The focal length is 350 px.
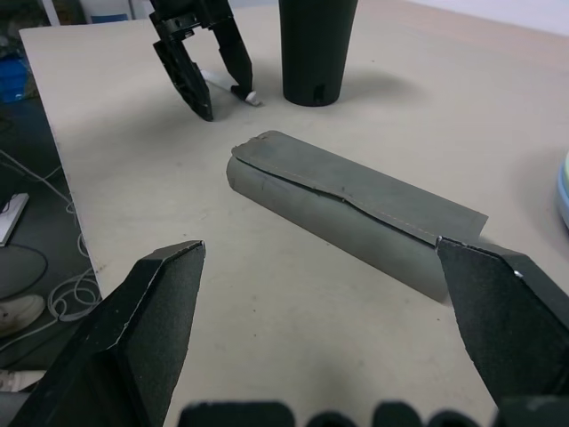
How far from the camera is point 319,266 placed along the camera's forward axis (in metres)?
0.193

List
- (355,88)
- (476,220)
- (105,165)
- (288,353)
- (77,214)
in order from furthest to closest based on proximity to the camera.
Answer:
1. (355,88)
2. (105,165)
3. (77,214)
4. (476,220)
5. (288,353)

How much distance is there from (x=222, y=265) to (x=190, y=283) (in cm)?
9.7

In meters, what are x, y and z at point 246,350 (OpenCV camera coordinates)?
(-0.015, 0.061, 0.155)

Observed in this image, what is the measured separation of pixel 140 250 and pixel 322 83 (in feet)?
0.758

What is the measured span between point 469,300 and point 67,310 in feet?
3.754

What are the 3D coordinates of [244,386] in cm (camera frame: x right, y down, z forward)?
(-1.5, 7.1, 14.3)

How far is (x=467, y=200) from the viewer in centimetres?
23.9

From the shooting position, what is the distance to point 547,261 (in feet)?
0.657

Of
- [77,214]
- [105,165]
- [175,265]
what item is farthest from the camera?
[105,165]

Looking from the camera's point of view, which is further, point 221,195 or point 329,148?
point 329,148

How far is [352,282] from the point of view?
0.607 feet

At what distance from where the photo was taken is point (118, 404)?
6.1 cm

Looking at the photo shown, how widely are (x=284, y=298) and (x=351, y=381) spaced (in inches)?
1.96

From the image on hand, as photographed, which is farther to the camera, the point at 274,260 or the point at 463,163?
the point at 463,163

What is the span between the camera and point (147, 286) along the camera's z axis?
0.229 feet

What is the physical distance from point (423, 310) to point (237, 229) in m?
0.112

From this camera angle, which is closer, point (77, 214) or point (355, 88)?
point (77, 214)

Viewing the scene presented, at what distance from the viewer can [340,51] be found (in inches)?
12.70

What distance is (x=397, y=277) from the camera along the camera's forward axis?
0.610ft

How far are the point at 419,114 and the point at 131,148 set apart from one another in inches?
10.47

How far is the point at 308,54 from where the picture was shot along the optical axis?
31.6 centimetres

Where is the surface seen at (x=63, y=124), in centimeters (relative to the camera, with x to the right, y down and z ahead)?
(-19.6, -7.9, 31.2)
